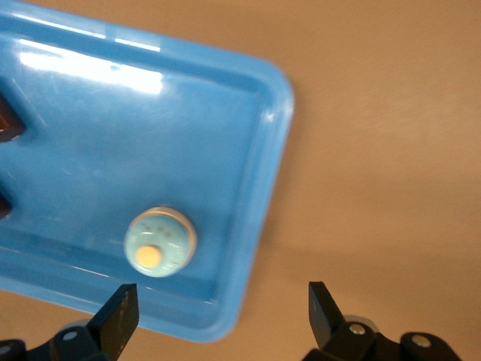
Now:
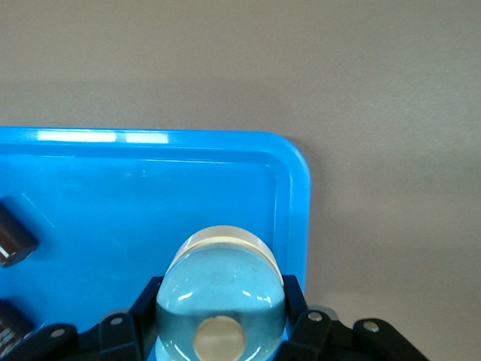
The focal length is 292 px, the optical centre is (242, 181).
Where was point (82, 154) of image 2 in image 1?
[81, 49]
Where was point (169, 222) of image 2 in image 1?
[154, 131]
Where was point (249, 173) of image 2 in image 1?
[236, 99]
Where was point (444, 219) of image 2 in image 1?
[393, 173]
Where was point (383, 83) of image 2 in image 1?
[371, 42]
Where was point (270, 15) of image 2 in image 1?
out of view
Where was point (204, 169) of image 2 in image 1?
[195, 87]
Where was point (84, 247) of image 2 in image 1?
[69, 140]
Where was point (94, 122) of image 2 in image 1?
[98, 20]
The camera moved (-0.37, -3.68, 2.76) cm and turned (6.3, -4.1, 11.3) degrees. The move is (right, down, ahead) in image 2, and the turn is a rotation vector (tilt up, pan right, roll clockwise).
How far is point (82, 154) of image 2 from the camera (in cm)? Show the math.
In image 1: (81, 49)
Lens distortion: small
With the camera's turn undone = (81, 49) rotated by (-6.3, 4.1, -11.3) degrees = (94, 119)
Parallax in y = 119 − 154 = -35 px
Pixels from centre = 119 − 181 = -62 px
Depth = (focal length × move down − pixels from centre × move ahead) / parallax = (292 × (-3.68) − (-62) × 2.76) / (-35) = (-1074.56 − (-171.12)) / (-35) = -903.44 / (-35) = 25.8 cm
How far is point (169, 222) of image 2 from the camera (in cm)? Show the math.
In image 1: (154, 131)
Lens distortion: small
With the camera's turn undone = (154, 131) rotated by (-6.3, 4.1, -11.3) degrees = (172, 180)
Parallax in y = 180 − 222 = -42 px
Pixels from centre = 180 − 181 = -1 px
Depth = (focal length × move down − pixels from centre × move ahead) / parallax = (292 × (-3.68) − (-1) × 2.76) / (-42) = (-1074.56 − (-2.76)) / (-42) = -1071.8 / (-42) = 25.5 cm
